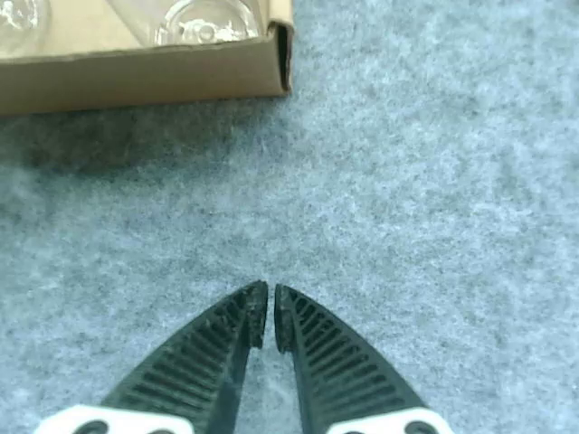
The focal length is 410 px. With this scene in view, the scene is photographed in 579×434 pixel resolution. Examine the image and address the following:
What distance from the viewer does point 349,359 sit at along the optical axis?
95 millimetres

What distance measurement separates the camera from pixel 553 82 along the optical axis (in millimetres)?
142

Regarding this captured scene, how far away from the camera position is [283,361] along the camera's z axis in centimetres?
13.2

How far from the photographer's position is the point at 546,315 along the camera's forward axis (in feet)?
0.431

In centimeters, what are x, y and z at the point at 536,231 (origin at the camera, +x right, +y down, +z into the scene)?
(7.8, 0.4, 13.5)

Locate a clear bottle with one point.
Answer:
[204,22]

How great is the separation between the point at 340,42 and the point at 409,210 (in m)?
0.066

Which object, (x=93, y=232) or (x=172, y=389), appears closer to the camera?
(x=172, y=389)

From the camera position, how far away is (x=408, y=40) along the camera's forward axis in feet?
0.482

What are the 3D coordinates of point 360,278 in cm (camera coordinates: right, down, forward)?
(2.0, 2.0, 13.6)

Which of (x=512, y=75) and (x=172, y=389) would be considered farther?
(x=512, y=75)

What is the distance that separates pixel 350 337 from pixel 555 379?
0.076 metres

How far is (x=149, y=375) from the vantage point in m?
0.087

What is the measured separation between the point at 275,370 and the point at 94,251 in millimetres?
73

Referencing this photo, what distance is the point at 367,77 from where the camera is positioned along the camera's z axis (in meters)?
0.146

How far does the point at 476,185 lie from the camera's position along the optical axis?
0.454ft

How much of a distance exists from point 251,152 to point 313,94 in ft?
0.100

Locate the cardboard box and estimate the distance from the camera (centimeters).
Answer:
(146, 76), 12.2 centimeters
